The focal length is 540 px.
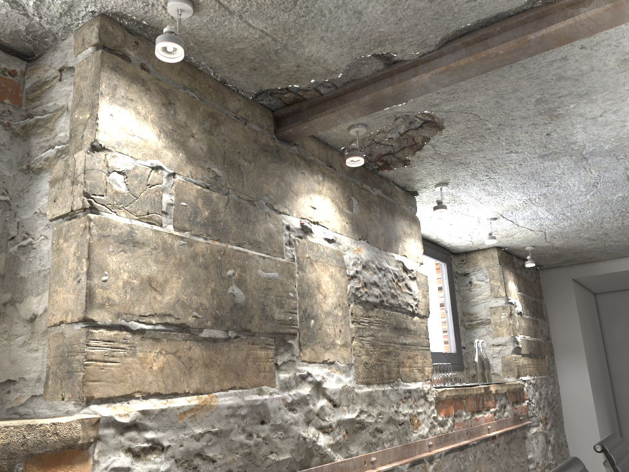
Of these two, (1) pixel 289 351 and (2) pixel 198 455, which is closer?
(2) pixel 198 455

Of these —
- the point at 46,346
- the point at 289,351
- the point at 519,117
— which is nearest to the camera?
the point at 46,346

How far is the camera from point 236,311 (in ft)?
5.61

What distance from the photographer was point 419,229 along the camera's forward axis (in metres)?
3.11

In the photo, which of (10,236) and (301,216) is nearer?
(10,236)

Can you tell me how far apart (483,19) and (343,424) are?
1.50m

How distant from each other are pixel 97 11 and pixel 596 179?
2.68 m

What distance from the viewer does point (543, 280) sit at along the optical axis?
5501 millimetres

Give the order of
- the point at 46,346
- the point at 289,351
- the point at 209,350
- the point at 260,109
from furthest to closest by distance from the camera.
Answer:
1. the point at 260,109
2. the point at 289,351
3. the point at 209,350
4. the point at 46,346

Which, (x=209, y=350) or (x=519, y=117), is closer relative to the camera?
(x=209, y=350)

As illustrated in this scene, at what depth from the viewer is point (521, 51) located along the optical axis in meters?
1.65

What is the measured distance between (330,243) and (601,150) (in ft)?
4.75

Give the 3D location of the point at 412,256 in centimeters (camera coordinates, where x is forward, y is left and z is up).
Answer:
(294, -53, -11)

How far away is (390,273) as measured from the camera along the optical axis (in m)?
2.64

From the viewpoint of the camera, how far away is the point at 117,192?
1433 millimetres

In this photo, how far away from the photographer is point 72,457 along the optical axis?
3.88ft

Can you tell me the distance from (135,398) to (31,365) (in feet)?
0.91

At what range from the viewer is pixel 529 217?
369 centimetres

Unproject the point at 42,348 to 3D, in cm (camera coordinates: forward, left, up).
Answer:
(138, 69, -28)

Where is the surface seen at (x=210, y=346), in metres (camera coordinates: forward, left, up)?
(1.60, 0.31, -0.33)

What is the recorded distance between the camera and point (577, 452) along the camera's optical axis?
504cm

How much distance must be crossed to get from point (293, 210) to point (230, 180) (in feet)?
1.15

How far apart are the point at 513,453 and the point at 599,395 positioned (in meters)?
2.20
